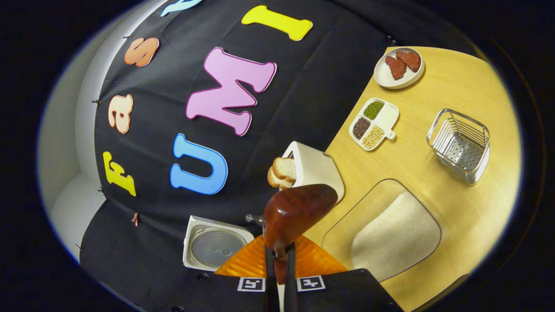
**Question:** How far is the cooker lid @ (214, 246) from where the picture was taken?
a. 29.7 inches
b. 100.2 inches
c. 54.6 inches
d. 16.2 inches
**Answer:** d

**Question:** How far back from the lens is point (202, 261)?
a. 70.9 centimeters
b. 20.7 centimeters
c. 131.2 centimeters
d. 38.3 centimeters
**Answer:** d

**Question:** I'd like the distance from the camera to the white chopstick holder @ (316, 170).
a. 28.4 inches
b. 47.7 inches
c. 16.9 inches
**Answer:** c

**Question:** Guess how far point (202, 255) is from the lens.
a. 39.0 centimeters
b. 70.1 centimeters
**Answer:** a

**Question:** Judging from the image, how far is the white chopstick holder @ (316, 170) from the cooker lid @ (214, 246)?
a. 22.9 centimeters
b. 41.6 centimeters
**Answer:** b

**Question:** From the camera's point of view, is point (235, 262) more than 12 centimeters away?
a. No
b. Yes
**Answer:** a

